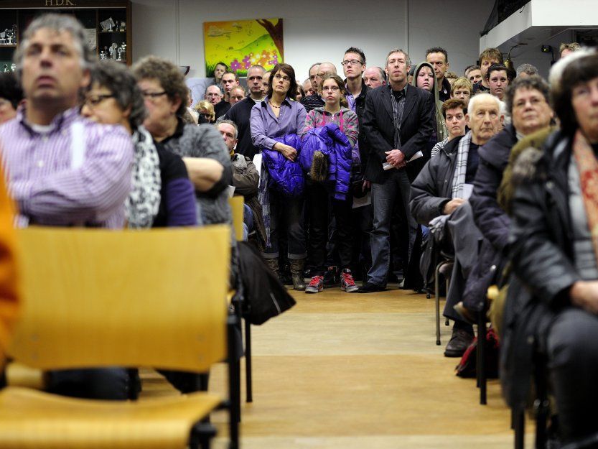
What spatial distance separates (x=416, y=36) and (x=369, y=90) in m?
6.08

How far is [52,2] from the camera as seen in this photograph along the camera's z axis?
12728 mm

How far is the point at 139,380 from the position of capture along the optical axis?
4051mm

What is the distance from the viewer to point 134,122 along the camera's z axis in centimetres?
291

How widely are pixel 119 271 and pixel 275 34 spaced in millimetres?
11393

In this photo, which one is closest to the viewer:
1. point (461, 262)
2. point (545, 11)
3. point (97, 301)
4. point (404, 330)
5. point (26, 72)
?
point (97, 301)

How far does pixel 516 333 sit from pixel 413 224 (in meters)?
4.56

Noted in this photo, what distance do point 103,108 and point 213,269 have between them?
3.28 ft

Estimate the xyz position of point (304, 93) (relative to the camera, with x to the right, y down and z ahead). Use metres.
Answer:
(0.06, -1.43, 9.82)

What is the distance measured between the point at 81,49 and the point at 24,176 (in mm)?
393

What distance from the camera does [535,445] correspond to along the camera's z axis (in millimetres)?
2375

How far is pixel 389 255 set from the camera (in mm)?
7068

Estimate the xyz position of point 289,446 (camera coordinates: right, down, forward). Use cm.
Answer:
(-3, 78, 316)

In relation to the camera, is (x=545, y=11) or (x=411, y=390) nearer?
(x=411, y=390)

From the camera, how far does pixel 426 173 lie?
4.89m

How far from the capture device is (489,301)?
146 inches

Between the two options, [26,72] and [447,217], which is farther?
[447,217]

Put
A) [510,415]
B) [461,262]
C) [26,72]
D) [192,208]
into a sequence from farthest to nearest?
[461,262] > [510,415] > [192,208] > [26,72]

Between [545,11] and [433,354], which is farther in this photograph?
[545,11]

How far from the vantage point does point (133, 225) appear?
2854mm

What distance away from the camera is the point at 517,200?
8.23ft

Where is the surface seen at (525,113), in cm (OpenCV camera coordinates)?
(94, -46, 370)

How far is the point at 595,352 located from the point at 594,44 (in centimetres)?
951
